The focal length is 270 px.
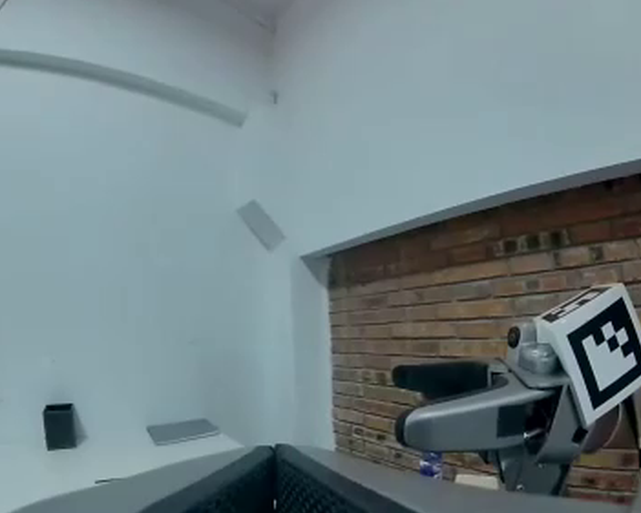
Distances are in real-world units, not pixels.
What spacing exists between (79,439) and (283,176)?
1.377 meters

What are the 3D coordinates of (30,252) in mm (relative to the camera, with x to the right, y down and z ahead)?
(-930, -64, 618)

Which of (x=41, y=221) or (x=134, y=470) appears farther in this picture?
(x=41, y=221)

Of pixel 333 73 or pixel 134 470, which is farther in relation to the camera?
pixel 333 73

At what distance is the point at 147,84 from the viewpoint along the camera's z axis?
105.7 cm

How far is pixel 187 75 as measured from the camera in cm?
119.0

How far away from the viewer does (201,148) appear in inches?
48.12

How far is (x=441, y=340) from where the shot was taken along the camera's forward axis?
93.0 cm

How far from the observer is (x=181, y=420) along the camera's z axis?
0.833m

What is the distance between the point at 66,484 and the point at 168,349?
1.909ft

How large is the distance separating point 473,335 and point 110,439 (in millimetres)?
1263

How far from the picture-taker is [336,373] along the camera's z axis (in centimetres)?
120.2

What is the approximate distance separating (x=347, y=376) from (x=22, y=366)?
1.254 meters

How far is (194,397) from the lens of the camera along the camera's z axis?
35.38 inches

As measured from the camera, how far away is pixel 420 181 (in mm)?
927

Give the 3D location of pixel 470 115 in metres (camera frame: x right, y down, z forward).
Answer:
(0.485, -0.463, 0.844)

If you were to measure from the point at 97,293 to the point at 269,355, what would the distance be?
769mm

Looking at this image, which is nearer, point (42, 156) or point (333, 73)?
point (42, 156)

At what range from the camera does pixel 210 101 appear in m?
1.259

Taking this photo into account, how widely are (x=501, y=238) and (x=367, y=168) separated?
52.8 cm

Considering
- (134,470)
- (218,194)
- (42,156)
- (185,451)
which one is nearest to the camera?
(134,470)

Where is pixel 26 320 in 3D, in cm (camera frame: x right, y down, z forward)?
(-91.3, 15.5, 55.9)

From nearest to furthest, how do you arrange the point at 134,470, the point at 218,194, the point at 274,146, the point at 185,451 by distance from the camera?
the point at 134,470
the point at 185,451
the point at 218,194
the point at 274,146
